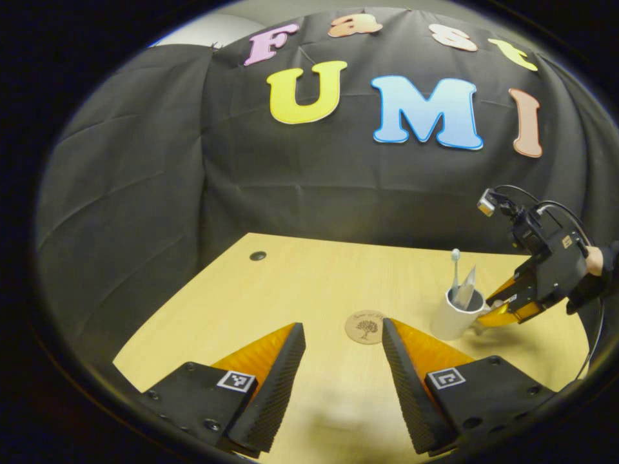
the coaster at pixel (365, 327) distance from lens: 14.7 inches
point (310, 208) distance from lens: 37.6 inches
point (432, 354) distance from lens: 3.0 inches
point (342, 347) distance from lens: 13.4 inches
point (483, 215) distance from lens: 25.0 inches
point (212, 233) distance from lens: 45.6 inches
